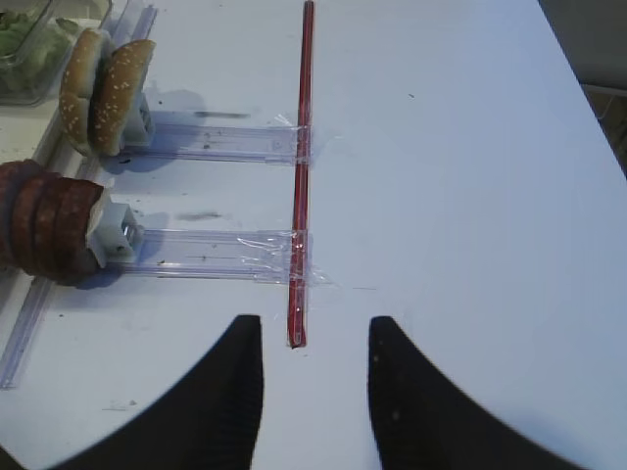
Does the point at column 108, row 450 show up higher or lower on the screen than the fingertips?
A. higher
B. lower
B.
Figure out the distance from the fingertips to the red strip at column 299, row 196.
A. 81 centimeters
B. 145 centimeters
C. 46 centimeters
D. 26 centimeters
D.
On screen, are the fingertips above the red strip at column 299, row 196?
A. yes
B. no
B.
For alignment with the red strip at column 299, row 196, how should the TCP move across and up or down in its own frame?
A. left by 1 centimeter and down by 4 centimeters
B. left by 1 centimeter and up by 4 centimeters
A.
